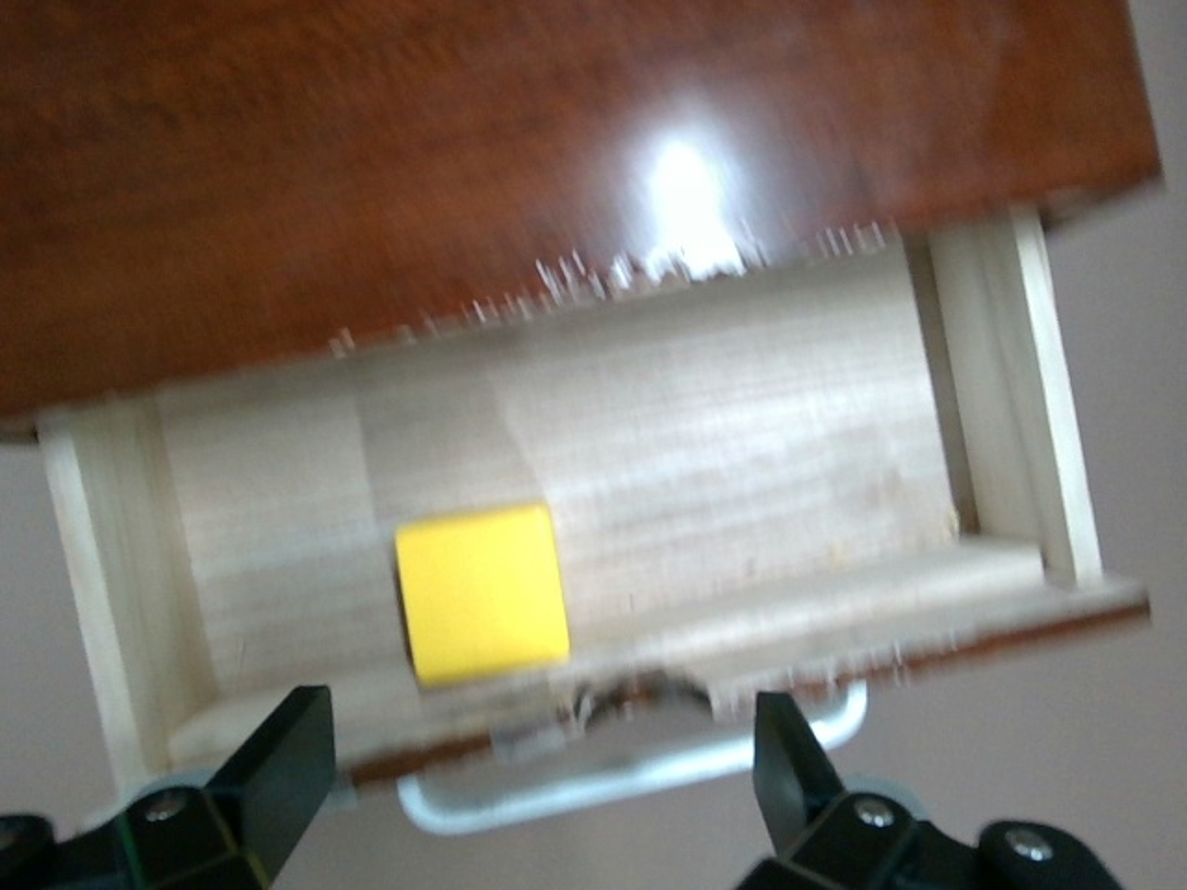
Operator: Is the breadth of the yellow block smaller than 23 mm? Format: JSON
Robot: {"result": false}
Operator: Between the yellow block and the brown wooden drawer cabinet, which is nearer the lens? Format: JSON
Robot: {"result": "yellow block"}
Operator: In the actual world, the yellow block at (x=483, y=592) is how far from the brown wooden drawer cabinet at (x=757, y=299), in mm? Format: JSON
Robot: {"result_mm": 154}
